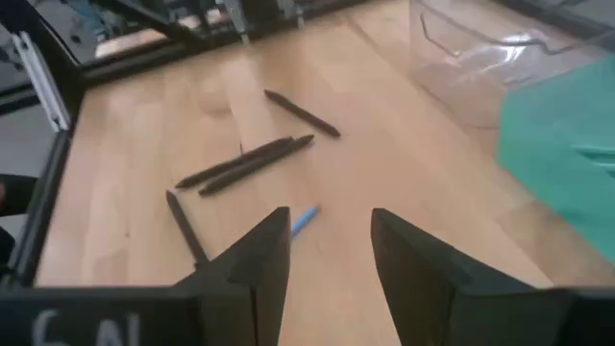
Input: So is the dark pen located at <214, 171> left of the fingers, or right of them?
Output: Left.
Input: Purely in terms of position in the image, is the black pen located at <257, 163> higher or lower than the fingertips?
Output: Higher.
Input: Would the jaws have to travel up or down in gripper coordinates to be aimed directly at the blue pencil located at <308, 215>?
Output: Down.
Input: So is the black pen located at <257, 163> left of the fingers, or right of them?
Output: Left.
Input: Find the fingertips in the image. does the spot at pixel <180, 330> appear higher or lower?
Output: Lower.
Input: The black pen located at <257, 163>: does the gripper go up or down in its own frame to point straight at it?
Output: Down.
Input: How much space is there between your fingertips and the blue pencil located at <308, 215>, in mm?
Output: 197 mm.
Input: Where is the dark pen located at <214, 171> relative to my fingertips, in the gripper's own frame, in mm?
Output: 119 mm left; 69 mm down; 243 mm forward.
